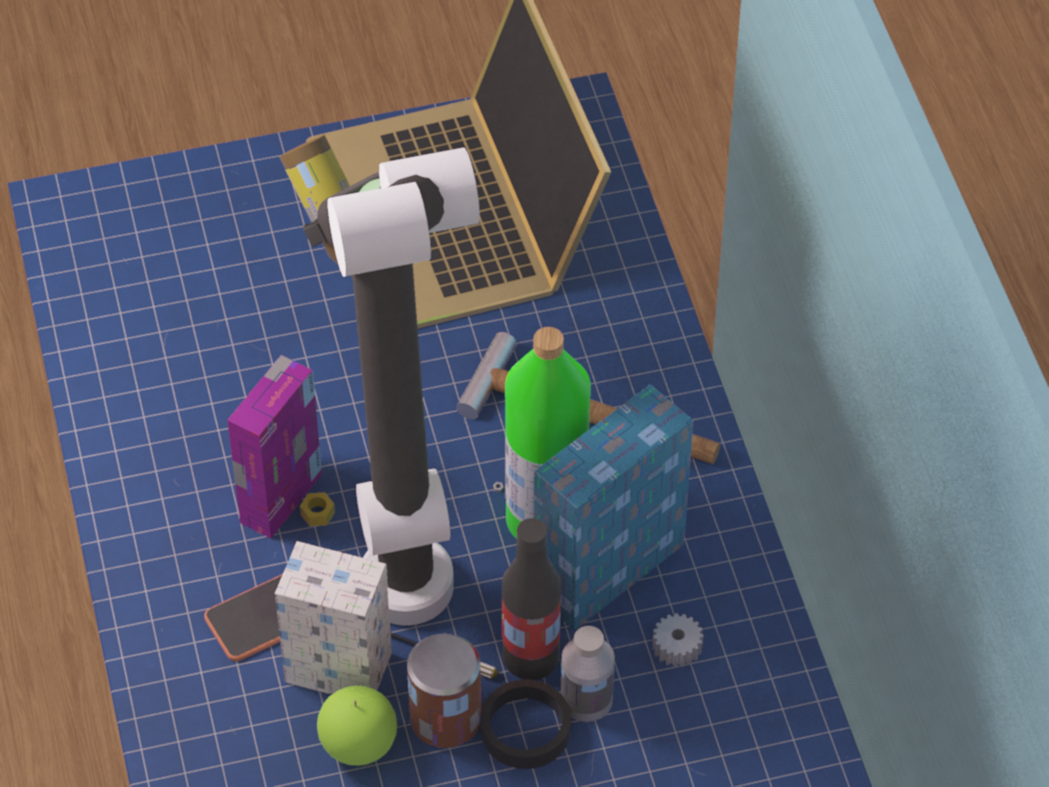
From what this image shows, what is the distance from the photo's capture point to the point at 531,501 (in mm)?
3263

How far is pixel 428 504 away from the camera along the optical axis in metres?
3.153

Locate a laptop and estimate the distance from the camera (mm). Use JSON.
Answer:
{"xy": [514, 171], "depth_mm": 3614}

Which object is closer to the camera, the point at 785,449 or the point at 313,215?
the point at 313,215

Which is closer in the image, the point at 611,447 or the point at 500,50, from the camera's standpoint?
the point at 611,447

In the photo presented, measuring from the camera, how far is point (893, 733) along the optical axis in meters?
3.715

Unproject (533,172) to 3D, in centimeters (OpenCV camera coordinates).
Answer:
(1.1, -25.6, 356.6)

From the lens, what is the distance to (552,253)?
3.531m

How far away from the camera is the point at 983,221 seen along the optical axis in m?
4.711

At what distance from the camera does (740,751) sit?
3.175m

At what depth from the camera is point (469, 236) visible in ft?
11.760

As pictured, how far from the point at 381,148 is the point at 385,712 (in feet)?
2.693

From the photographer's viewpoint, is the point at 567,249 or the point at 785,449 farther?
the point at 785,449

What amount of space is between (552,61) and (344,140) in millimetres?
308

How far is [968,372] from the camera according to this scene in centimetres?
312.9

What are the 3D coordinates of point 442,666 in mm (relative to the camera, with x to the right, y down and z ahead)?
(-83, 276, 3107)

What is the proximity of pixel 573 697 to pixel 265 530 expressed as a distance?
40.4cm

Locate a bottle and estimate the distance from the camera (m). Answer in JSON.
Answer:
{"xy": [531, 606], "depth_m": 3.117}

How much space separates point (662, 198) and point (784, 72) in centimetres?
113.7
